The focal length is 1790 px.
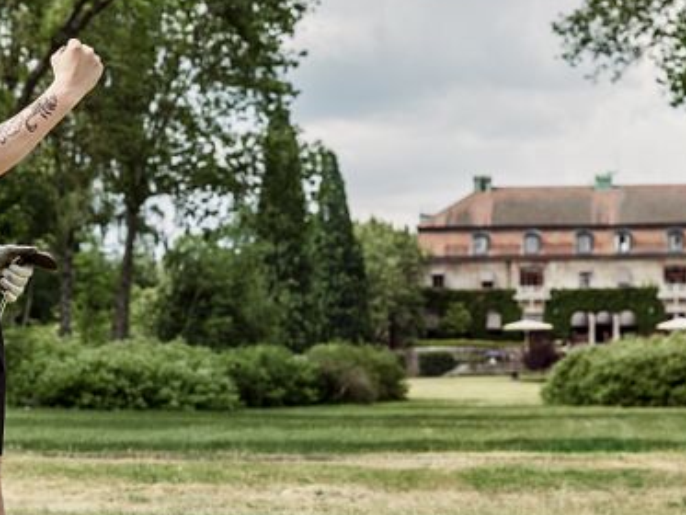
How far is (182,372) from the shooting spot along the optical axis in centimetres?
3684

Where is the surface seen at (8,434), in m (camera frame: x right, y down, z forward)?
(-4.40, 2.33, 23.55)

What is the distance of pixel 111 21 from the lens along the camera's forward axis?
157ft

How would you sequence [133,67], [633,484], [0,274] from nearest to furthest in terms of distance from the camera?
[0,274] → [633,484] → [133,67]

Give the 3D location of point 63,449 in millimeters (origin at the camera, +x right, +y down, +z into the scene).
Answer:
(-3303, 2270, 21159)

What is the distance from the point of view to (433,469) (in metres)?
18.1

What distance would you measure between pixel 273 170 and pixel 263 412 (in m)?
15.0

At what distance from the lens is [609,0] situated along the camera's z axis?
3843 centimetres

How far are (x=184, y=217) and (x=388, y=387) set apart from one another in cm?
823

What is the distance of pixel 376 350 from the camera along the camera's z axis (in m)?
48.2

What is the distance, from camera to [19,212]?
40656 millimetres

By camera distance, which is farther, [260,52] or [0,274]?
[260,52]

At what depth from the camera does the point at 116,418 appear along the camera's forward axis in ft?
102

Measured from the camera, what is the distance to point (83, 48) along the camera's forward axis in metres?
4.65

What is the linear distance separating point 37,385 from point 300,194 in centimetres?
2178

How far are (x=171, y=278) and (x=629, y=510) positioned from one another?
38.6 meters

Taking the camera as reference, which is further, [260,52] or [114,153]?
[114,153]

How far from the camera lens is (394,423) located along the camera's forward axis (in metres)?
30.5

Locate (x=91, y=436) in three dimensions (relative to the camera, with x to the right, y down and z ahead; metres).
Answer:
(-3.32, 2.36, 23.57)

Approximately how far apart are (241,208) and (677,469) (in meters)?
35.3

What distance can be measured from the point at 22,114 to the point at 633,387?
3681cm

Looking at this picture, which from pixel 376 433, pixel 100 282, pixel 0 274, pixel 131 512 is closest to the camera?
pixel 0 274

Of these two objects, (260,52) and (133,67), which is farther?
(133,67)
